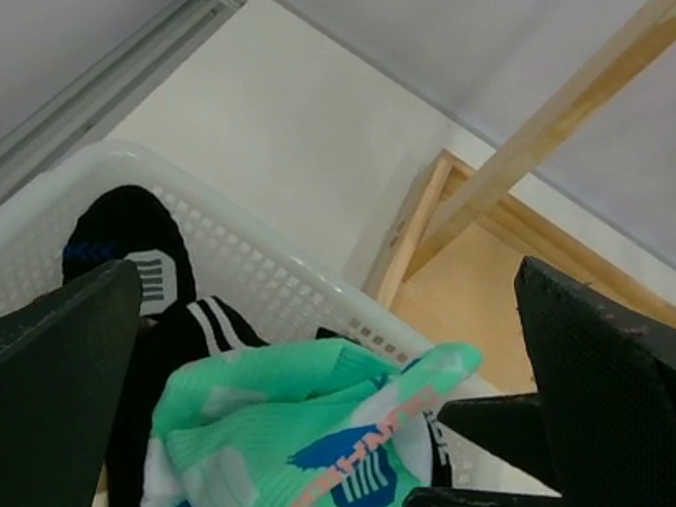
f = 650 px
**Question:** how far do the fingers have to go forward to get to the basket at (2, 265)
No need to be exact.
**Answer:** 0.13 metres.

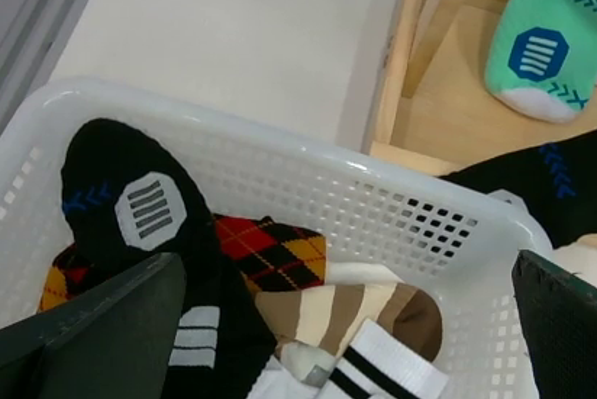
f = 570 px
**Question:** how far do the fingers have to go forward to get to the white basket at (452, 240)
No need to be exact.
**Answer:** 0.15 metres.

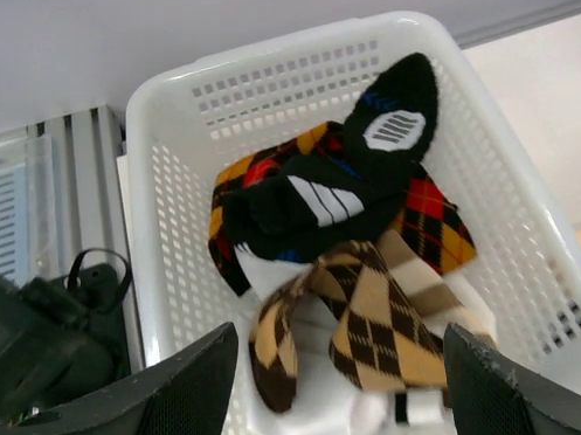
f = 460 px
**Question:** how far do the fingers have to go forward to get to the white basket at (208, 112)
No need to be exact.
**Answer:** 0.28 metres.

